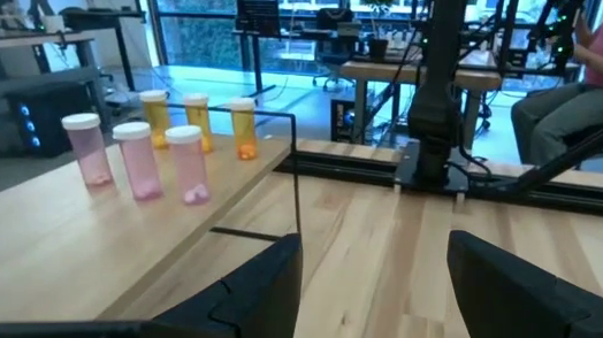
Looking down the gripper's axis, how far ahead of the tips is the pink bottle at [131, 133]?
a) 0.389 m b) 0.196 m c) 0.774 m
b
how far left or right do the fingers have to go to be in line with the pink bottle at [131, 133]
a) left by 0.179 m b) right by 0.179 m
a
to reach the white cap at [85, 121] do the jaws go right?
a) Yes b) No
b
I need the approach-axis distance from the fingertips to the white cap at [85, 121].
a) 0.466 m b) 0.216 m c) 0.047 m d) 0.100 m
b
